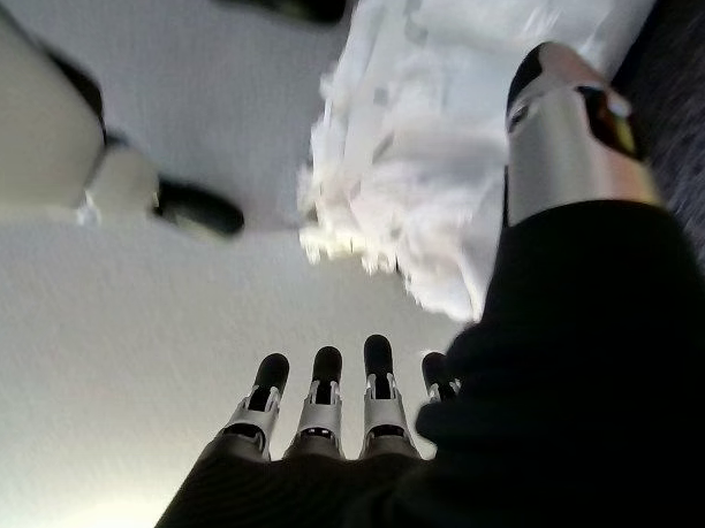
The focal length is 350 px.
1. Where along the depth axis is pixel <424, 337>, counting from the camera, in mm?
513
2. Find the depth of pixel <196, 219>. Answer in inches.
16.8
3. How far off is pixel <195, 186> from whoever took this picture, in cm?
42.6
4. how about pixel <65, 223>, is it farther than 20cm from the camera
Yes.
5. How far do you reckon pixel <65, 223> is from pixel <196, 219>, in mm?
139
